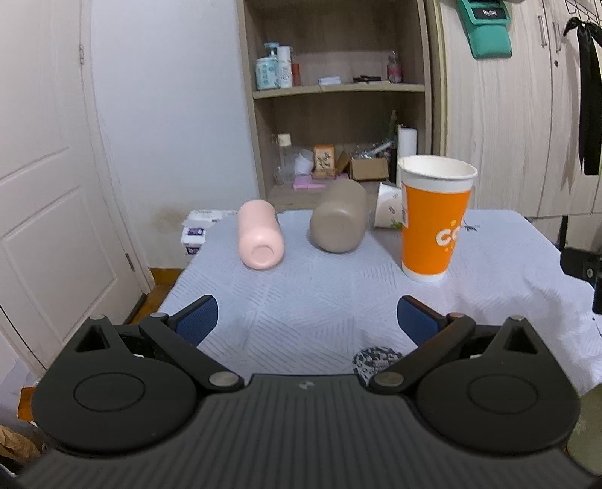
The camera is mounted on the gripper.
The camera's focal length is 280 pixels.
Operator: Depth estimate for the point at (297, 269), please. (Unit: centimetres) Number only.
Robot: 36
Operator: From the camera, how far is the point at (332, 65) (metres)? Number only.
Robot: 0.85
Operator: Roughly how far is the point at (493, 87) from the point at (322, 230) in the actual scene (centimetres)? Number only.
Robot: 62
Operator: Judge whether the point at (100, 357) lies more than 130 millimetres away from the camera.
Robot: No
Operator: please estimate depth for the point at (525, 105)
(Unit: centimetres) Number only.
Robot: 53
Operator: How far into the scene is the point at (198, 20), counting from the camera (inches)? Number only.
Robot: 33
